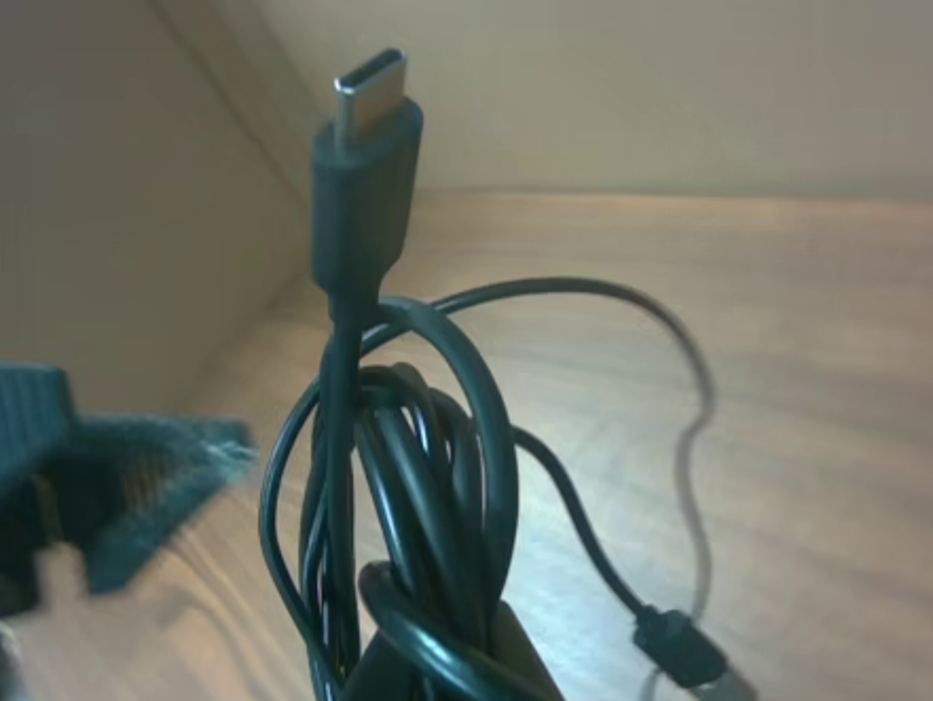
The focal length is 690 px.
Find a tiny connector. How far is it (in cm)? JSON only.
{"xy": [671, 642], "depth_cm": 43.4}
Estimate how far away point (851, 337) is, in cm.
51.3
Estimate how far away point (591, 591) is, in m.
0.483
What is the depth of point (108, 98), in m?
0.827
